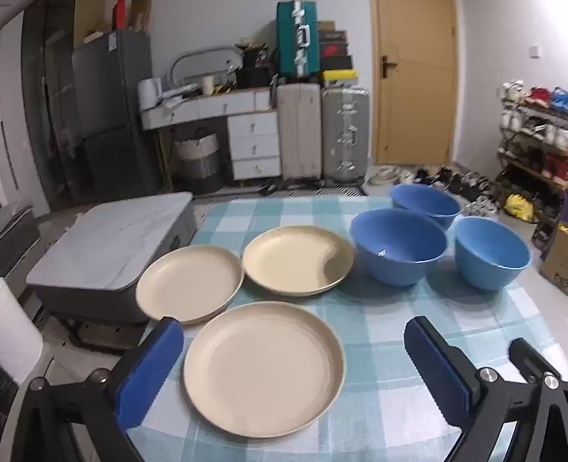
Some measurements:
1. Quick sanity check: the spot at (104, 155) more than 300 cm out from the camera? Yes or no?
no
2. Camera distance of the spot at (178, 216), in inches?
34.6
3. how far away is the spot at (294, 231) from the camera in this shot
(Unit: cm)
56.0
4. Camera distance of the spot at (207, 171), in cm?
191.2
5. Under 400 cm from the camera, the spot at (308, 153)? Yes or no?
yes
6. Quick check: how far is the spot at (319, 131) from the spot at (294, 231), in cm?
140.6
